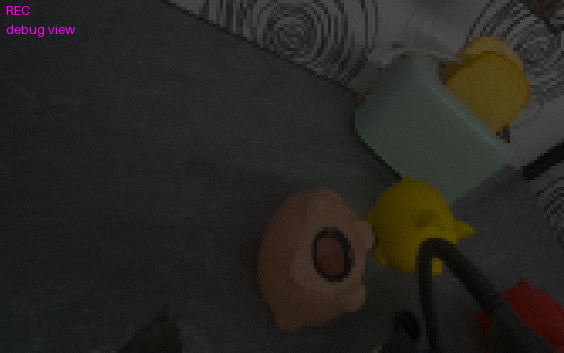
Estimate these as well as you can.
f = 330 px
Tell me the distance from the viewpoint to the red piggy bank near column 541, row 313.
40.4 cm

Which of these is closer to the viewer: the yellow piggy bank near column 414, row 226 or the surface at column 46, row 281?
the surface at column 46, row 281

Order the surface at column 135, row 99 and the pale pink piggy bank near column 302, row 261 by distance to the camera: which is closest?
the pale pink piggy bank near column 302, row 261

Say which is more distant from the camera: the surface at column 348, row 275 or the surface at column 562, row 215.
the surface at column 562, row 215

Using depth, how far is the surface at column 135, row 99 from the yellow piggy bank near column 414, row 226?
36.1 cm

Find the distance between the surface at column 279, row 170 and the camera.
46.0 cm

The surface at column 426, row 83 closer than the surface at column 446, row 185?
yep

